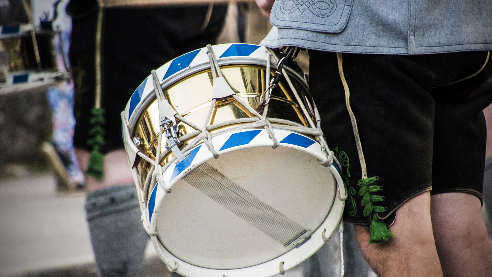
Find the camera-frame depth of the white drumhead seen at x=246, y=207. 126.3cm
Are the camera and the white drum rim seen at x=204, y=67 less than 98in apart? yes
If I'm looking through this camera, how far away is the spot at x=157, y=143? 120.5cm
